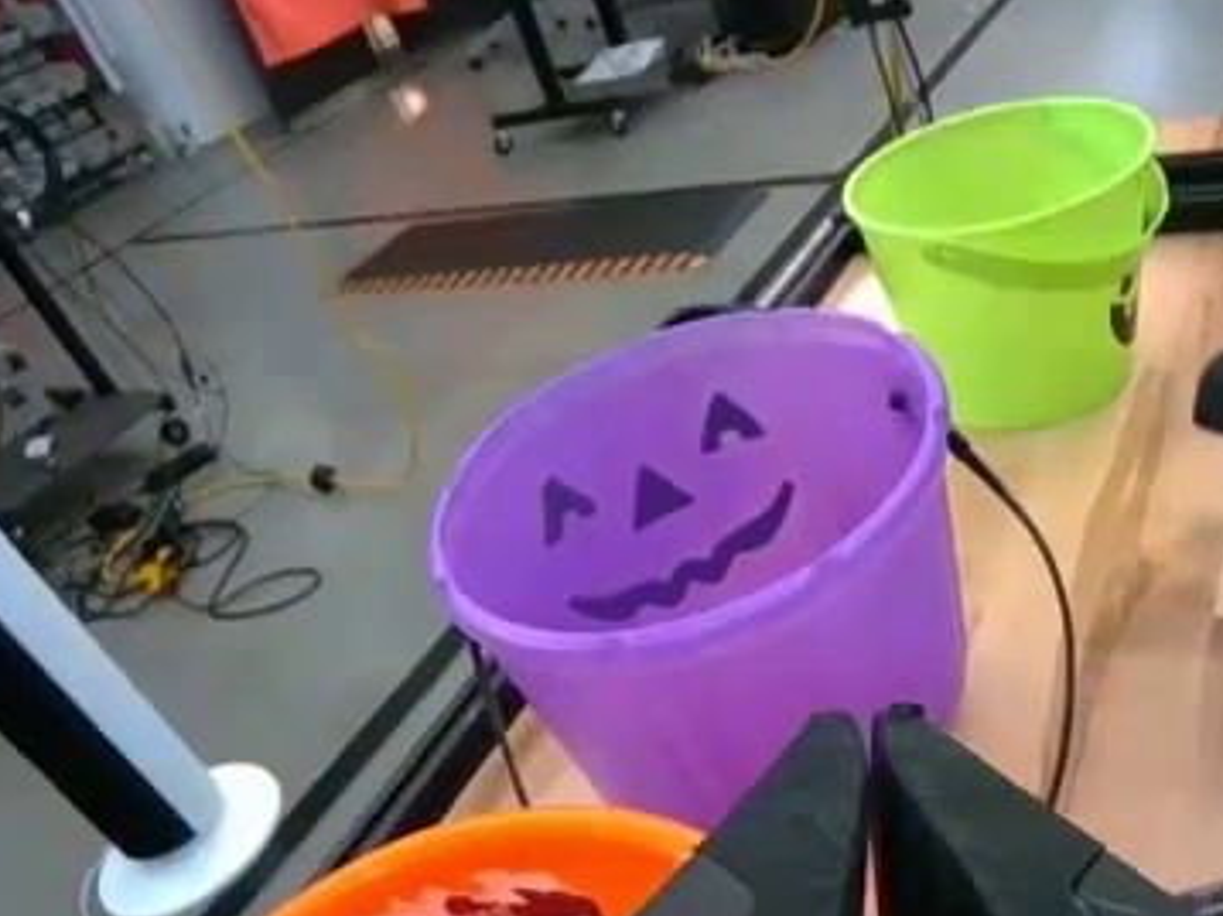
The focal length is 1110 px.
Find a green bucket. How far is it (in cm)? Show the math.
Position in the image: (1016, 302)
Endpoints: (893, 307), (1162, 217)
Size in the image = sqrt((1162 - 893)**2 + (307 - 217)**2) = 284 px
True size ~ 12.5 cm
Depth = focal length * true size / size in the image = 1110 * 12.5 / 284 = 48.9 cm
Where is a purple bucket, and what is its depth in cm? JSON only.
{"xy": [691, 541], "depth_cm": 46.3}
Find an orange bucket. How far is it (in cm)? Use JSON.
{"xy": [538, 876], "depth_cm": 25.1}
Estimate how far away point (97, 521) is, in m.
2.82
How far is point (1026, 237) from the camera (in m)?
0.47
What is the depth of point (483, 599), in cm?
36.8
